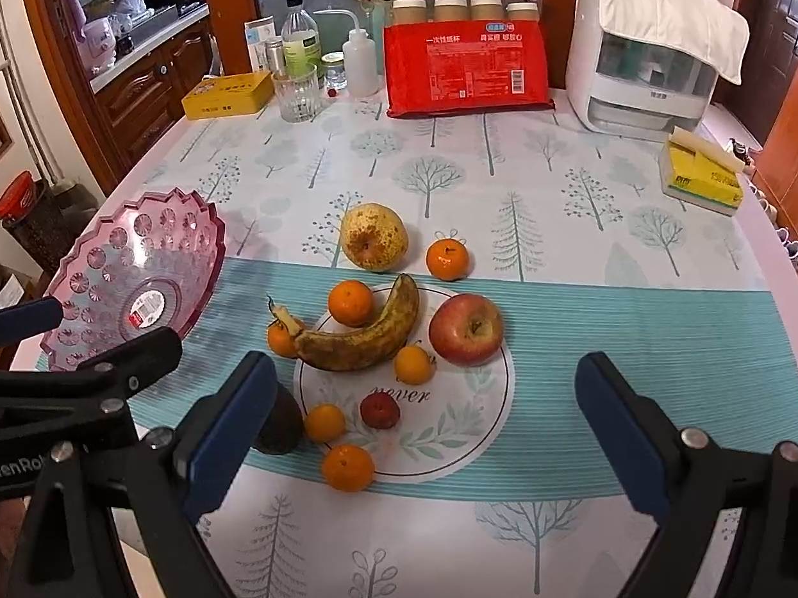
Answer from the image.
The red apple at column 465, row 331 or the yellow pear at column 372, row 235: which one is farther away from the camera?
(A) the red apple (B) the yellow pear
B
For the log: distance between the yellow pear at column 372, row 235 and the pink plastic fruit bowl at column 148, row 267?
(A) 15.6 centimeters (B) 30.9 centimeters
B
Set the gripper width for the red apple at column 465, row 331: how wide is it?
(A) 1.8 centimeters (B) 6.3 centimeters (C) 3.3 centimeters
B
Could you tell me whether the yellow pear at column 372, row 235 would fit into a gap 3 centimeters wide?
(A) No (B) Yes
A
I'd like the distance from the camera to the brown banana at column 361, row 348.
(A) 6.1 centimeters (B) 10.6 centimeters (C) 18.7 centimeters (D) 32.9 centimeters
D
